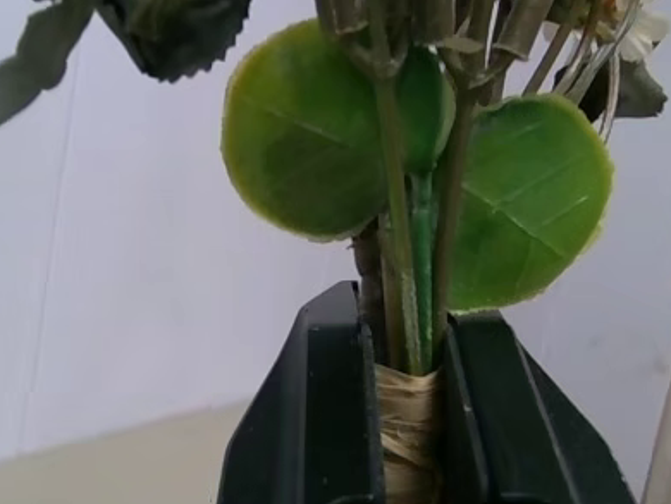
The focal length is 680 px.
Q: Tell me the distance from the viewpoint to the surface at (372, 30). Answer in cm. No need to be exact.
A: 7cm.
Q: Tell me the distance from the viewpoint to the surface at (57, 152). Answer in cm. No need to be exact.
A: 53cm.
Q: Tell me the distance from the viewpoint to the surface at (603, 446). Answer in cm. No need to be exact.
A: 7cm.
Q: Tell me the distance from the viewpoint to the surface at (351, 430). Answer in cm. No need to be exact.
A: 6cm.
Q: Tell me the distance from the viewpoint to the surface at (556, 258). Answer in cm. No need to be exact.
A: 8cm.
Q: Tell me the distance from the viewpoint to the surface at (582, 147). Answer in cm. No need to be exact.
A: 8cm.
